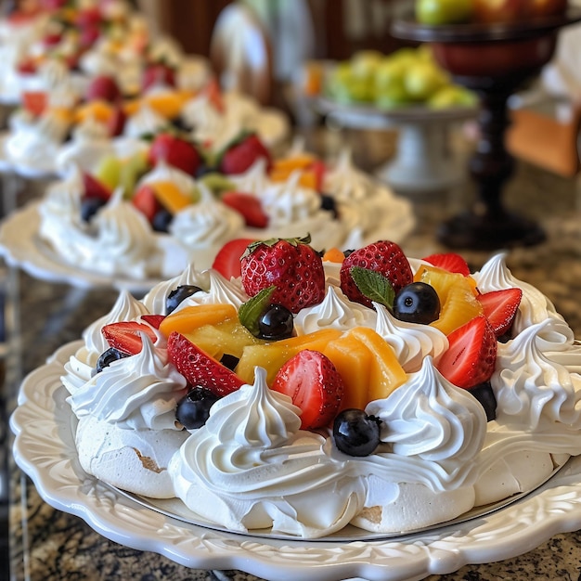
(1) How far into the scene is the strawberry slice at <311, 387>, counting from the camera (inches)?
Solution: Looking through the camera, the strawberry slice at <311, 387> is about 22.0 inches away.
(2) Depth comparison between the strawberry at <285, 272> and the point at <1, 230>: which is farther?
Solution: Comparing the strawberry at <285, 272> with the point at <1, 230>, the object at greater depth is the point at <1, 230>.
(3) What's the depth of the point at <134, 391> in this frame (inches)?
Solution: The camera sees the point at <134, 391> at a depth of 22.4 inches.
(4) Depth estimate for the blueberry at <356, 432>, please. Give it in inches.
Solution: The picture puts the blueberry at <356, 432> at a depth of 21.7 inches.
